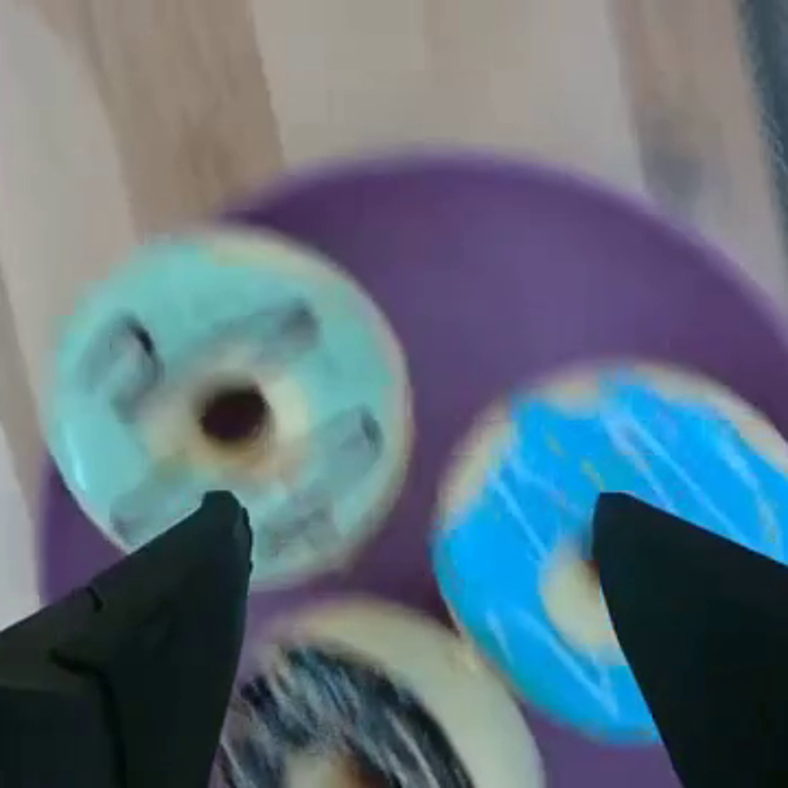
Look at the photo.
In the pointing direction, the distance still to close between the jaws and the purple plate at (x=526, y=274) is 8 cm.
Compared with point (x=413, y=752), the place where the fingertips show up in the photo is higher.
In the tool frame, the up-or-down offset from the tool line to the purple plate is 2 cm up.
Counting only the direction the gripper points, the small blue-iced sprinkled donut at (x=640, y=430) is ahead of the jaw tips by 4 cm.
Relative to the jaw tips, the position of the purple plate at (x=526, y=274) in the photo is higher.
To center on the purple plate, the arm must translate right.
